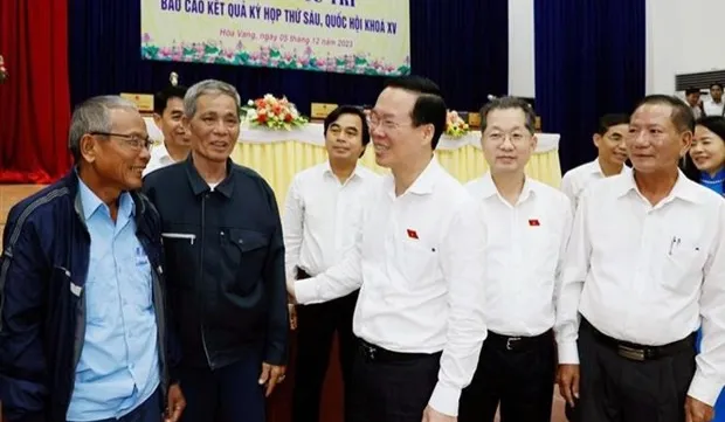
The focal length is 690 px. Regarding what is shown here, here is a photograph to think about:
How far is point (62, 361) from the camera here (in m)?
1.53

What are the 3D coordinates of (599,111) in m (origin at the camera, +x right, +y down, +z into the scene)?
(3.25, -1.37, 9.55)

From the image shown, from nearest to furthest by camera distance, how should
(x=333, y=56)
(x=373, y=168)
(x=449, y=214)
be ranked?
(x=449, y=214)
(x=373, y=168)
(x=333, y=56)

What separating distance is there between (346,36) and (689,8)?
14.2 feet

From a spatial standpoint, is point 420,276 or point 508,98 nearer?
point 420,276

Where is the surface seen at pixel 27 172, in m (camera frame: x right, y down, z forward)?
(-3.11, -0.36, 6.44)

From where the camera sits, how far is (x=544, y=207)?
7.36 feet

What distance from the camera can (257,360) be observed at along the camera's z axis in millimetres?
2078

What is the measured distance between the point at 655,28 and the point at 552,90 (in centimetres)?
164

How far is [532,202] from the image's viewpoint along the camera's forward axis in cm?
225

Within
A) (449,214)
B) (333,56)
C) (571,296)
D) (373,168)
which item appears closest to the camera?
(449,214)

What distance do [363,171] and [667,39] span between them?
24.3 feet

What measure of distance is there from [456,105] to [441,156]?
391 cm

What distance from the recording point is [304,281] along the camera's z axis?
2.29m

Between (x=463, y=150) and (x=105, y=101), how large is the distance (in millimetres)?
4882

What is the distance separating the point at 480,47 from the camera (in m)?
9.85

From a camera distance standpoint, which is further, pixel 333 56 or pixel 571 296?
pixel 333 56

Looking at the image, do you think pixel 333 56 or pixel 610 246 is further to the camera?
pixel 333 56

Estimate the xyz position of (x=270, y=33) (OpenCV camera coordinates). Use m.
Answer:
(-1.04, -2.01, 7.87)

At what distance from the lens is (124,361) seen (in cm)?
164

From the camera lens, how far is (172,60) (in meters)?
7.36

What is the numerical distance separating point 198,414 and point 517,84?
8852 mm

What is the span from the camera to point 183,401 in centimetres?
195
